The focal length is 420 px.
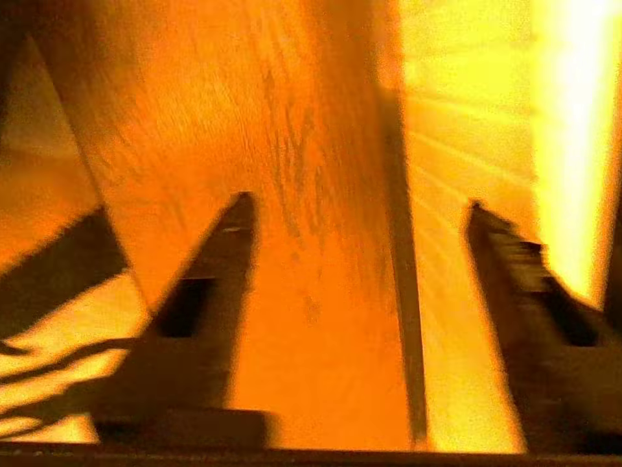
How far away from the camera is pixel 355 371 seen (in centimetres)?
63.5

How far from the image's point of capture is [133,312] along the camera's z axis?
57.6 centimetres

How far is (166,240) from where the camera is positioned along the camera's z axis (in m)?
0.528

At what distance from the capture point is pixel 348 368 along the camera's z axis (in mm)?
632

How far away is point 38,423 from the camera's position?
2.005 ft

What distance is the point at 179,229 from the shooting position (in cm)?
52.3

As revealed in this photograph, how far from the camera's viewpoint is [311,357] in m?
0.618

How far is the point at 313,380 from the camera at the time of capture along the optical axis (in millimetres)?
633

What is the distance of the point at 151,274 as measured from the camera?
1.813 feet
